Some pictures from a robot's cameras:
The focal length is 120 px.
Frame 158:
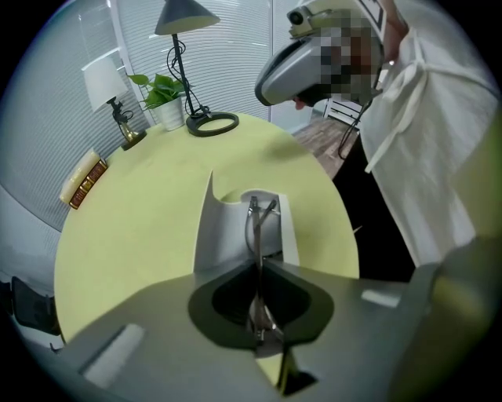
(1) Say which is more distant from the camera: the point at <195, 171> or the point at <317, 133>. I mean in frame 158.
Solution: the point at <317, 133>
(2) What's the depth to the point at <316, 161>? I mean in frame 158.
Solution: 8.3 in
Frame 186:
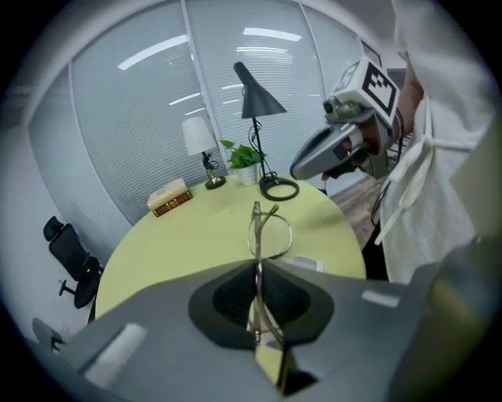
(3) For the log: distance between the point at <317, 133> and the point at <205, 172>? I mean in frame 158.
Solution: 92.0 in
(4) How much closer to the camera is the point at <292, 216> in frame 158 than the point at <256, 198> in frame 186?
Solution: 12.4 in
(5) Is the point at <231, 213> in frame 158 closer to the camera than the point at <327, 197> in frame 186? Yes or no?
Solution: yes
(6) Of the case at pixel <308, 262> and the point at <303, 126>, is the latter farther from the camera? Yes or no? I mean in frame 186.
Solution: yes
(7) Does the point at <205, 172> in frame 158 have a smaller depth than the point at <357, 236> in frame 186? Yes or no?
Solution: yes
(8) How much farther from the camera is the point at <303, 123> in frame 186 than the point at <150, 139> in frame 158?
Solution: 23.5 in
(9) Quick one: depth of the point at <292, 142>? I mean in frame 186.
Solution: 38.5 in
